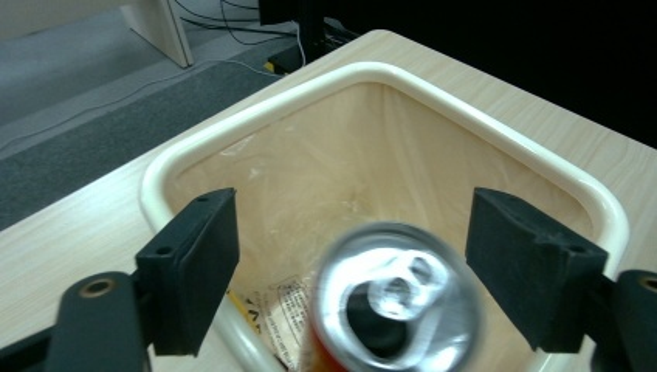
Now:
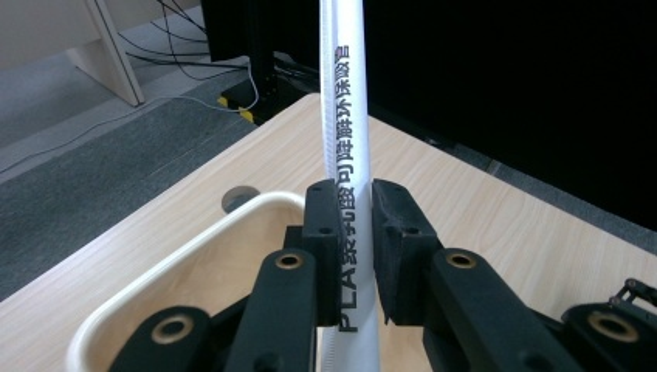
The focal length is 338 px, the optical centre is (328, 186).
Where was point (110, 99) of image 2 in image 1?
[161, 61]
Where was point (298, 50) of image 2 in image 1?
[348, 11]
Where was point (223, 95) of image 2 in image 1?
[270, 60]
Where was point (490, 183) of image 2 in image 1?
[584, 125]
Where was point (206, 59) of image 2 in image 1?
[255, 25]
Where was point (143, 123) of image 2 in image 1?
[191, 84]
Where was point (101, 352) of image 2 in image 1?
[174, 195]
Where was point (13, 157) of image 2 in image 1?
[72, 110]
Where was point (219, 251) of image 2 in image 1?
[302, 121]
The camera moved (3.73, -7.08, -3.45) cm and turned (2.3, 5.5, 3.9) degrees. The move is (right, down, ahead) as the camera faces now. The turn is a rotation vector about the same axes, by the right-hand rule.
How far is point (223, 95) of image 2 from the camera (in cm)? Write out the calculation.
Match in image 1: (270, 60)
Lens distortion: small
Corrected for the turn = (270, 60) rotated by (-2.3, -5.5, -3.9) degrees = (229, 78)
Shift in y = 78 - 95 = -17 px
Pixels from centre = 78 - 186 = -108 px
Depth = (focal length * move down - pixels from centre * move ahead) / shift = (338 * (-7.08) - (-108) * (-3.45)) / (-17) = (-2393.04 - 372.6) / (-17) = -2765.64 / (-17) = 162.7 cm
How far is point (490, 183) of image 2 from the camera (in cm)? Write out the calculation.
Match in image 1: (584, 125)
Lens distortion: small
Corrected for the turn = (584, 125) rotated by (-2.3, -5.5, -3.9) degrees = (531, 127)
Shift in y = 127 - 183 = -56 px
Pixels from centre = 127 - 186 = -59 px
Depth = (focal length * move down - pixels from centre * move ahead) / shift = (338 * (-7.08) - (-59) * (-3.45)) / (-56) = (-2393.04 - 203.55) / (-56) = -2596.59 / (-56) = 46.4 cm
